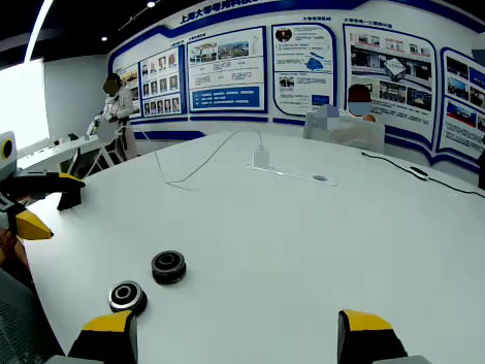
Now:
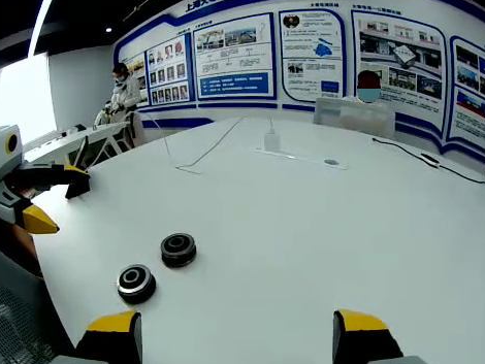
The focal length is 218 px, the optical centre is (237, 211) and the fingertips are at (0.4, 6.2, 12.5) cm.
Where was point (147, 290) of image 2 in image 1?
[138, 306]
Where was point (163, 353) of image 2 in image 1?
[158, 363]
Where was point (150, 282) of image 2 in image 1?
[141, 298]
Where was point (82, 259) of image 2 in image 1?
[74, 270]
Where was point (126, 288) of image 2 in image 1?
[118, 303]
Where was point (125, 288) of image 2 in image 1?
[117, 303]
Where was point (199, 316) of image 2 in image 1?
[191, 331]
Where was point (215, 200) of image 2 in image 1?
[205, 217]
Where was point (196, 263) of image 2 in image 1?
[187, 280]
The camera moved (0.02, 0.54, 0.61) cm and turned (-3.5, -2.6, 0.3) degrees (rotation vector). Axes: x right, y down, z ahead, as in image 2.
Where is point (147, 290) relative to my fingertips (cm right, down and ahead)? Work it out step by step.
In image 1: (138, 306)
Lens distortion: too large to triangulate
Depth by eye: about 19.6 cm
Right of the camera: about -9.1 cm
Down from the camera: about 7.9 cm
Offset = (right, down, depth) - fingertips = (-9.1, 7.9, 19.6) - (0.4, 6.2, 12.5) = (-9.5, 1.7, 7.1) cm
Between the fingers? no
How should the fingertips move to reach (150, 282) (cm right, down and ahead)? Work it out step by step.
In image 1: (141, 298)
Lens distortion: too large to triangulate
Depth by eye: about 20.2 cm
Right of the camera: about -8.9 cm
Down from the camera: about 7.2 cm
Offset = (right, down, depth) - fingertips = (-8.9, 7.2, 20.2) - (0.4, 6.2, 12.5) = (-9.3, 1.0, 7.7) cm
Between the fingers? no
